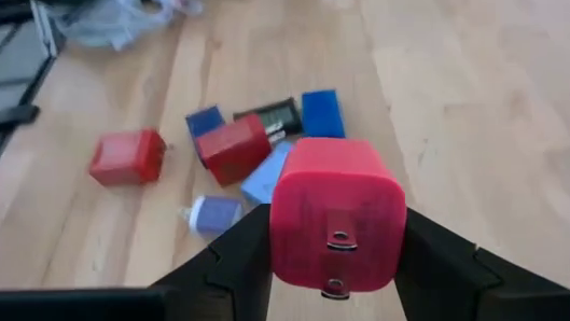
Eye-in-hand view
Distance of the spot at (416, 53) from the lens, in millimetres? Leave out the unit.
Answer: 369
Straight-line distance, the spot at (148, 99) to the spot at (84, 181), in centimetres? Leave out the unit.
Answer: 11.5
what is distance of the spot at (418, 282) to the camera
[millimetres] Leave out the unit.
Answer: 80
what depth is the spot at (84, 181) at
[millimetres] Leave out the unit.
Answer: 346
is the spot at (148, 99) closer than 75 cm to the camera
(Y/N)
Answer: Y.
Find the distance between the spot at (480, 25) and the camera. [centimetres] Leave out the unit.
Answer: 37.6
